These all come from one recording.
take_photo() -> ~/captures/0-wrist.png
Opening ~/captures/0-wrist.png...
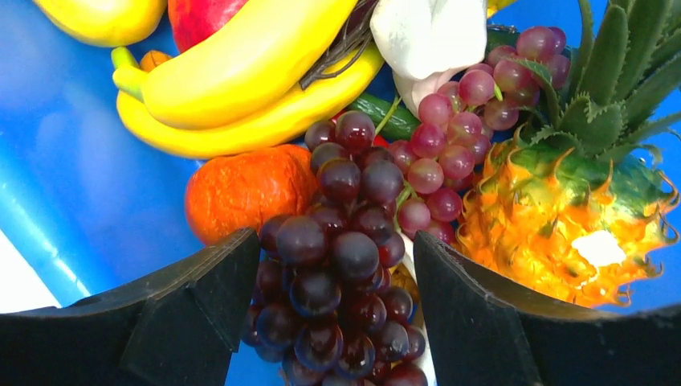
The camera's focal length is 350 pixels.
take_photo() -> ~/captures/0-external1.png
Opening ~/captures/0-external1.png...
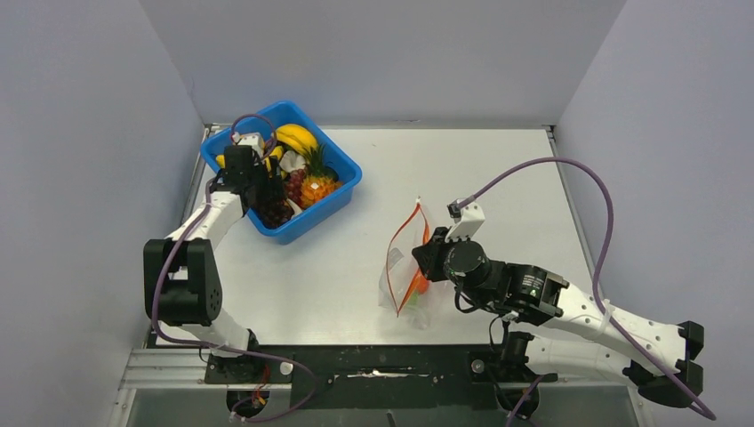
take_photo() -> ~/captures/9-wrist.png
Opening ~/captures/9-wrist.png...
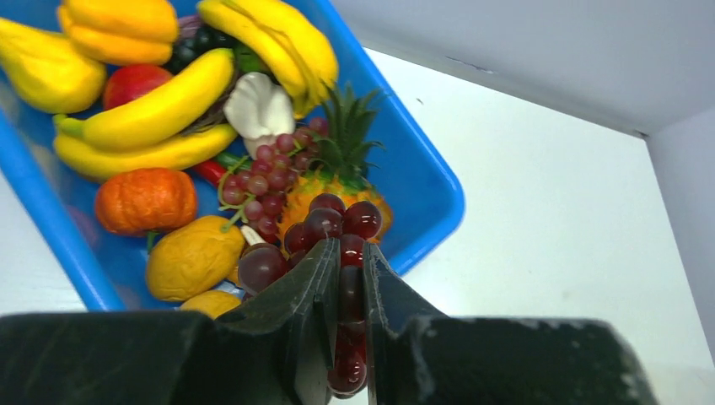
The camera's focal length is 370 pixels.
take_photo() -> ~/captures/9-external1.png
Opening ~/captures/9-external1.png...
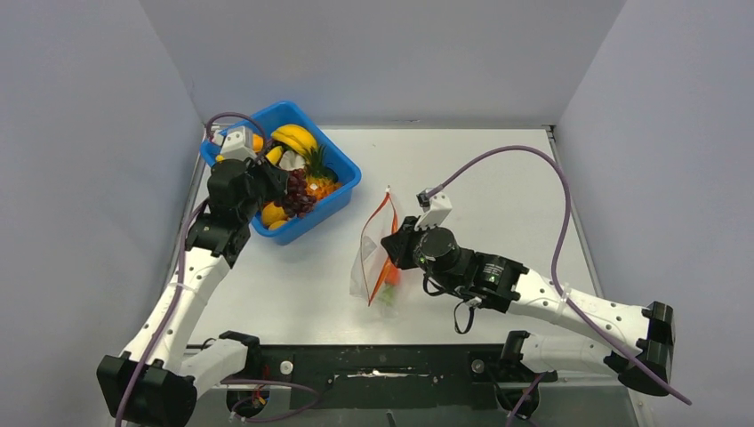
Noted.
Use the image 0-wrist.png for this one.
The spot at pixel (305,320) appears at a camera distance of 14 cm.
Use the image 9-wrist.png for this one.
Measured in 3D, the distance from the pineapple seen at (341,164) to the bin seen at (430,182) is 10 cm.
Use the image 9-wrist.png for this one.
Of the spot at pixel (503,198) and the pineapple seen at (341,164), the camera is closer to the pineapple seen at (341,164).
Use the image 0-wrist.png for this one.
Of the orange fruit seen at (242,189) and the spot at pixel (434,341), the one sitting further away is the orange fruit seen at (242,189).
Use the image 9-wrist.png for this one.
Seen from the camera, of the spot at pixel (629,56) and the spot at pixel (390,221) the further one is the spot at pixel (629,56).
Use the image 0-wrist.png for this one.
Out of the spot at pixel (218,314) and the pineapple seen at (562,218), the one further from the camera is the pineapple seen at (562,218).
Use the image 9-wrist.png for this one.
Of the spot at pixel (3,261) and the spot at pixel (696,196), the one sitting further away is the spot at pixel (696,196).
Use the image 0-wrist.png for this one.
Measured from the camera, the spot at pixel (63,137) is 15 cm away.
